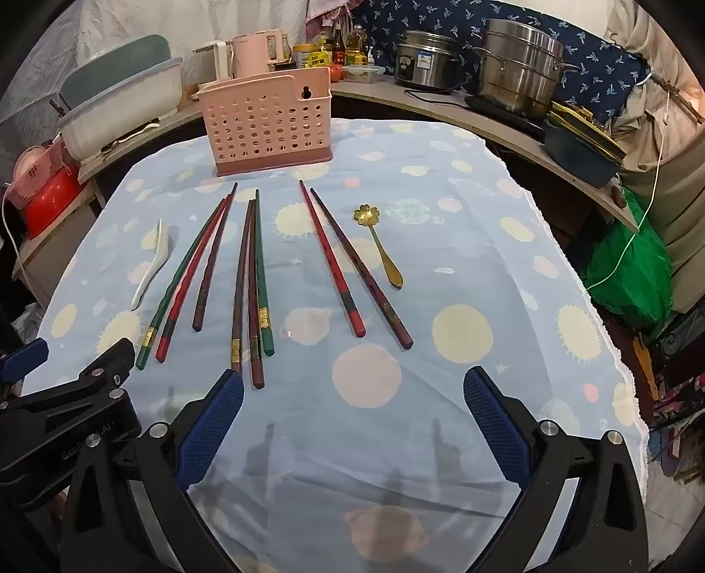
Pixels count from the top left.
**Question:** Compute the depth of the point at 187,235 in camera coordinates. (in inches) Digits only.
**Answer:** 11.1

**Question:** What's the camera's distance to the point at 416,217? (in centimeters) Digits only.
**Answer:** 29.5

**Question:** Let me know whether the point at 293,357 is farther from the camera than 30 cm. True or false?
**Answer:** False

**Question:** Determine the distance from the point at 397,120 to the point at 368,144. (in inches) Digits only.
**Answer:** 6.0

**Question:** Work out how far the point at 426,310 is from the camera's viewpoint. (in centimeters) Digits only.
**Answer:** 22.1

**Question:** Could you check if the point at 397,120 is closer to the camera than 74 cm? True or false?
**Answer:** True

